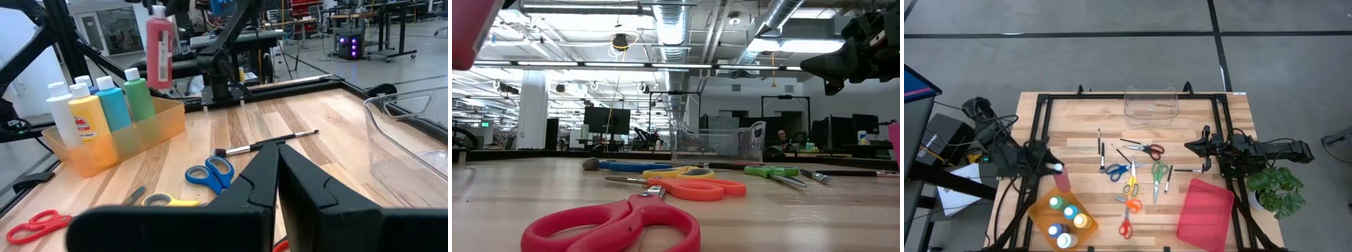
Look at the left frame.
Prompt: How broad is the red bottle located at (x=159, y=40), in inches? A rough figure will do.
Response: roughly 2 in

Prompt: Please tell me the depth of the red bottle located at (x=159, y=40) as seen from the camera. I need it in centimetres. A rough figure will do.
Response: I'd say 50 cm.

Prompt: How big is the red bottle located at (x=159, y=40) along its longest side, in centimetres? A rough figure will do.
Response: About 16 cm.

